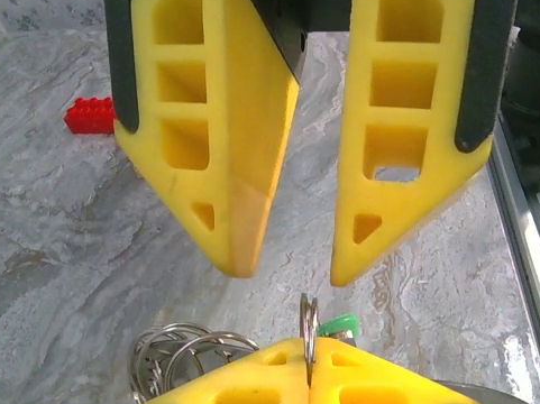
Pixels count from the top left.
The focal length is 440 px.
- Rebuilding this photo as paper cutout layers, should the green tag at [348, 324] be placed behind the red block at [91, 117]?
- no
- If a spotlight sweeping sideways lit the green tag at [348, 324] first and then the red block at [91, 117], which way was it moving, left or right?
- left
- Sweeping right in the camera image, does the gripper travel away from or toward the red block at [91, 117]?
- away from
